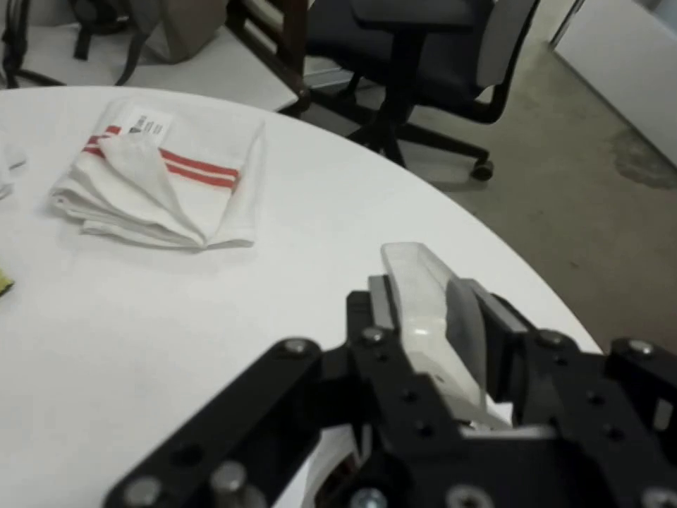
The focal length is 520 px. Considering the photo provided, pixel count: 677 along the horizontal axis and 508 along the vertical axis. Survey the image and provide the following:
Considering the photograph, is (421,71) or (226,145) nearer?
(226,145)

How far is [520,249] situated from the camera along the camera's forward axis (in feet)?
5.437

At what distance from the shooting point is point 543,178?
1884 millimetres

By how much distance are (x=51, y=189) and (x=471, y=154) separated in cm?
147.6

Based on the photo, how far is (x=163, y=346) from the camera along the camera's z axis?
0.415 meters

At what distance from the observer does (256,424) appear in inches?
3.71

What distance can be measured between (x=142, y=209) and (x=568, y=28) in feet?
8.441

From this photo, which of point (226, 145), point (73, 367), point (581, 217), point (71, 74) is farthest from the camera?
point (581, 217)

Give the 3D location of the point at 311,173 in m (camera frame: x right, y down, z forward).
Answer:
(-0.030, -0.088, 0.560)

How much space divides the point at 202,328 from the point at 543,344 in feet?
1.138

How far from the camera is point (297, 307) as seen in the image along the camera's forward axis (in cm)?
45.8

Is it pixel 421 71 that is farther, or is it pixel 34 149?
pixel 421 71

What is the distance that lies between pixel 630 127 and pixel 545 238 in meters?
0.884

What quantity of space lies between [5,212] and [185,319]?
196 mm

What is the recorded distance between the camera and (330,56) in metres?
1.182

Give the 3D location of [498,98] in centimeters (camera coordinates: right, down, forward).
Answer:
(36.7, -35.8, 120.2)

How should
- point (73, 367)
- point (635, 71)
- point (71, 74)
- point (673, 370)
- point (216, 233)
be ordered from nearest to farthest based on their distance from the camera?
point (673, 370) → point (73, 367) → point (216, 233) → point (71, 74) → point (635, 71)

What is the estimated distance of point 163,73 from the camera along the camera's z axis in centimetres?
91.3

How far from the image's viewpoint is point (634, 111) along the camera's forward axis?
7.319ft

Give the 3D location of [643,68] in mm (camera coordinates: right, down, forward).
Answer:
(1254, -765, 2164)

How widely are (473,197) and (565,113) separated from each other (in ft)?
2.489

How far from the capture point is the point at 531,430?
10.1 centimetres

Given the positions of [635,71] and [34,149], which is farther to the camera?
[635,71]
